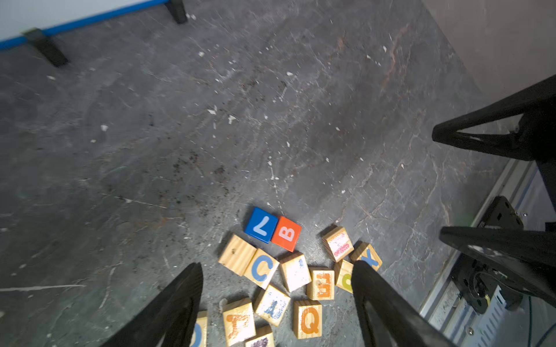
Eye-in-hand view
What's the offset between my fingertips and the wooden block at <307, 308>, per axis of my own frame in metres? 0.034 metres to the right, 0.144 metres down and 0.064 metres forward
